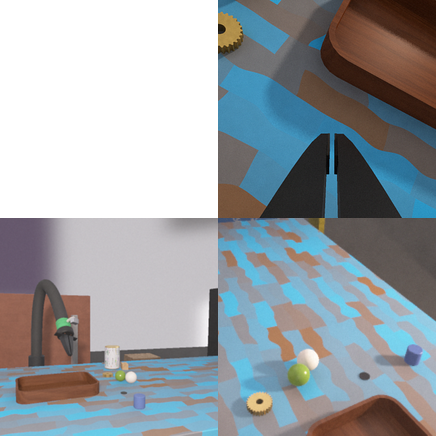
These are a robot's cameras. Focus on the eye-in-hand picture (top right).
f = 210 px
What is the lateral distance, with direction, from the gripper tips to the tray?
0.116 meters right
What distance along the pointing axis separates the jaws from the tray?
Roughly 0.190 meters
